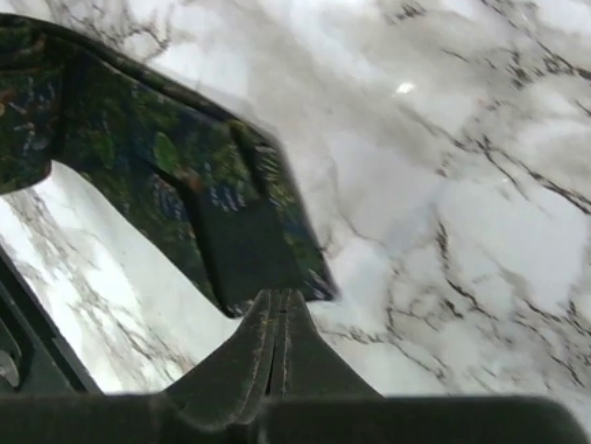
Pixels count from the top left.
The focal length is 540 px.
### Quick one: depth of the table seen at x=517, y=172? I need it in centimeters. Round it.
14 cm

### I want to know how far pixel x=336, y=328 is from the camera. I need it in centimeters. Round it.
19 cm

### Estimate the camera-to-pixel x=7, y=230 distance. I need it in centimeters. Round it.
36 cm

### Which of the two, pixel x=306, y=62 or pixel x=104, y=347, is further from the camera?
pixel x=104, y=347

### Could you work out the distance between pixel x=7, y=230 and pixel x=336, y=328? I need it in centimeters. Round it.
27 cm

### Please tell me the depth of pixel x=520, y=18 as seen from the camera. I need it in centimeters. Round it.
13 cm

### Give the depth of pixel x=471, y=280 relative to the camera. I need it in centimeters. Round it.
15 cm

